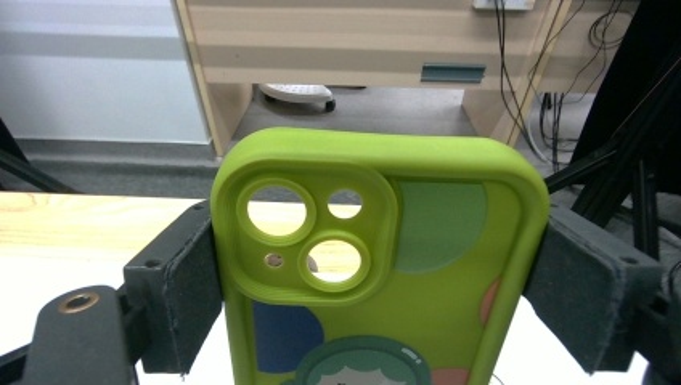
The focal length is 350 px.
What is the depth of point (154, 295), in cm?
6.2
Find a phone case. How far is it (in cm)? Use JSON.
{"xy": [395, 321], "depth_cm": 8.8}
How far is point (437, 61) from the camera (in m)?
1.183
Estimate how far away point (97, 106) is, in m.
1.328
